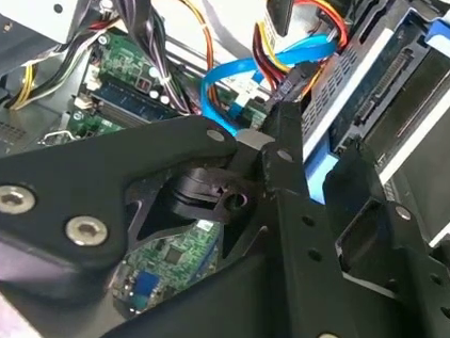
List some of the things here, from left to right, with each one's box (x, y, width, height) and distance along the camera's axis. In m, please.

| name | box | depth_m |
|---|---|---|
| black cable bundle | [1, 31, 91, 78] | 0.314 |
| green motherboard | [62, 33, 160, 283] | 0.440 |
| green motherboard | [91, 32, 176, 97] | 0.333 |

